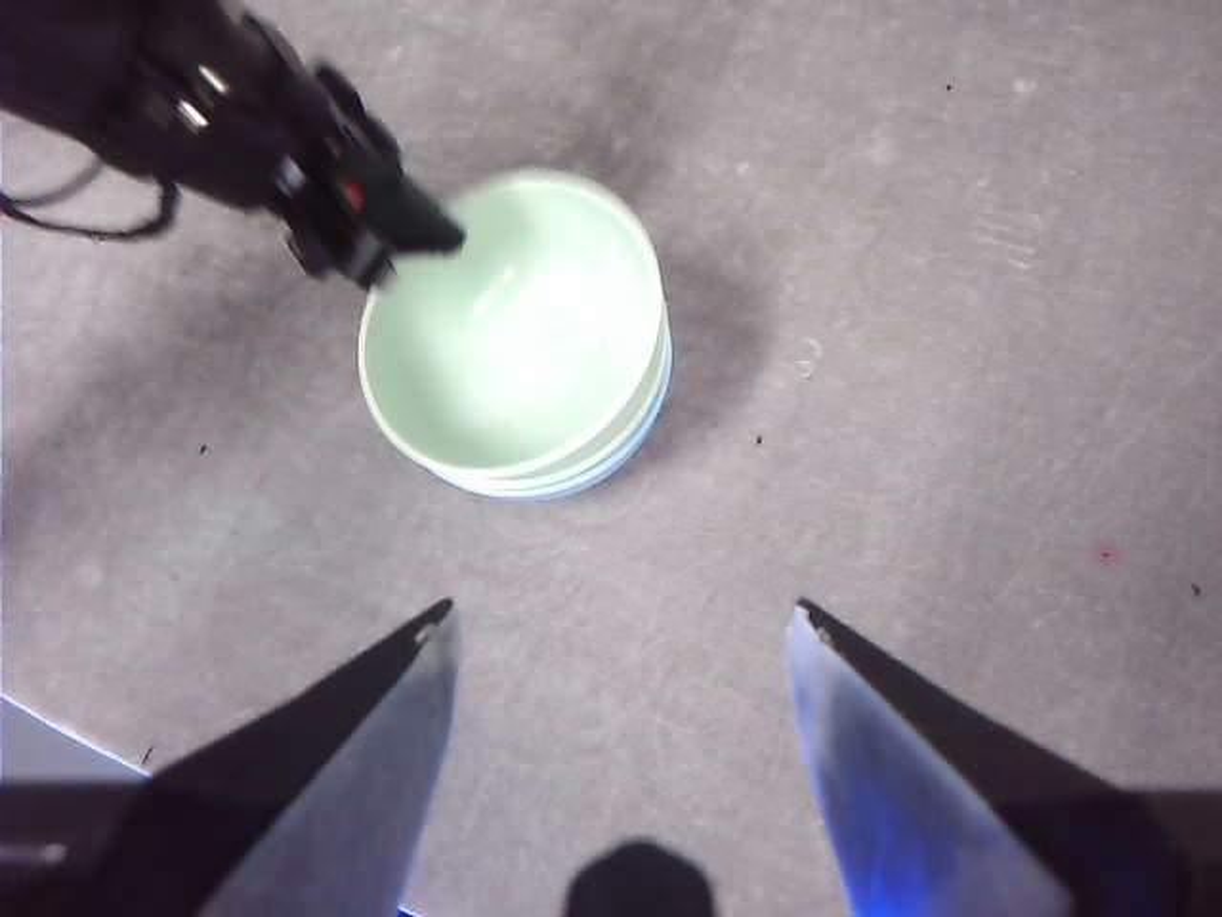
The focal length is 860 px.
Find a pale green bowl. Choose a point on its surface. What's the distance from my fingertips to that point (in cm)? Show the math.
Where the fingertips would meet: at (633, 662), depth ≈ 12.3 cm
Pale green bowl: at (506, 348), depth ≈ 43.8 cm
Forward = object depth - fingertip depth = 43.8 - 12.3 = 31.5 cm
Right of the fingertips ≈ -6.2 cm
Down from the fingertips ≈ -8.4 cm
Total distance = √(forward² + right² + down²) = √(31.5² + (-6.2)² + (-8.4)²) = 33.2 cm
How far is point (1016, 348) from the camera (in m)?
0.419
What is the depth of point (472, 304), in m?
0.428
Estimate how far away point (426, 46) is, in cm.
56.7
